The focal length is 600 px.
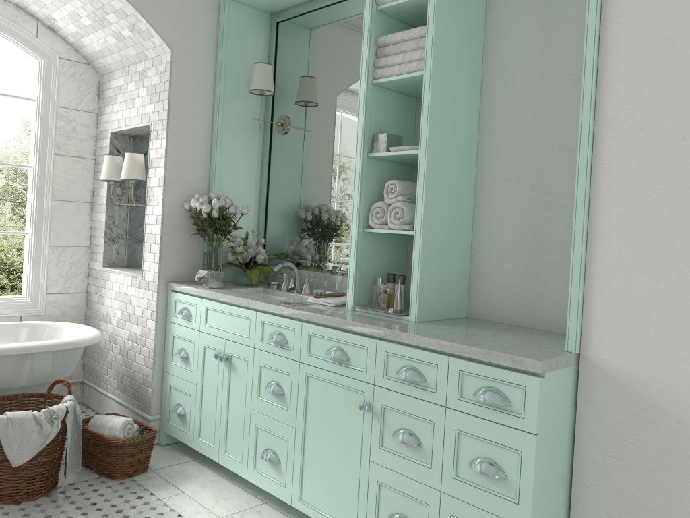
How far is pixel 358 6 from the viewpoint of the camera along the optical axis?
3960 millimetres

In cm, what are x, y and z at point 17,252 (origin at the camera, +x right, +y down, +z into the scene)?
(-509, 29, 926)

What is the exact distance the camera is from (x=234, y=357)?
359 centimetres

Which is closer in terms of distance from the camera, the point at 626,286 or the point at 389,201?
the point at 626,286

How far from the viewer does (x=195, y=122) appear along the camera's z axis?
4284 millimetres

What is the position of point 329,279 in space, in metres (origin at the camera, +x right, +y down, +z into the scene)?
(-0.10, 0.31, 4.04)

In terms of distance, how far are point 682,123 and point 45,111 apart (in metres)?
4.43

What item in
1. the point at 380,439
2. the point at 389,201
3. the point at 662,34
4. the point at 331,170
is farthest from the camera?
the point at 331,170

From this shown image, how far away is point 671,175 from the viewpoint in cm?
218

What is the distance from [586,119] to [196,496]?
9.43ft

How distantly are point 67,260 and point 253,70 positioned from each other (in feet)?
7.12

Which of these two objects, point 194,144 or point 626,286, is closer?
point 626,286

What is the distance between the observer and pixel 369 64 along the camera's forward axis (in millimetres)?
3282

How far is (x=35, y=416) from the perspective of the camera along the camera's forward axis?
10.4ft

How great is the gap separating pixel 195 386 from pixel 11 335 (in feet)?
5.06

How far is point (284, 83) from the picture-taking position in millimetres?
4493

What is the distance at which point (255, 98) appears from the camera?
15.0ft

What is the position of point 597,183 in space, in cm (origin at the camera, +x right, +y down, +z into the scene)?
(100, -20, 237)

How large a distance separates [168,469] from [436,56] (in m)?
2.96

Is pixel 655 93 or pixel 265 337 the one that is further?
pixel 265 337

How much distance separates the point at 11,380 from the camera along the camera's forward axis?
3.69m

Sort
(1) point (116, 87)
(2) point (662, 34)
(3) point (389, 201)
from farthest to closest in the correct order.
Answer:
(1) point (116, 87) → (3) point (389, 201) → (2) point (662, 34)

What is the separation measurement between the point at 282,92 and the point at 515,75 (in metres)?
1.96
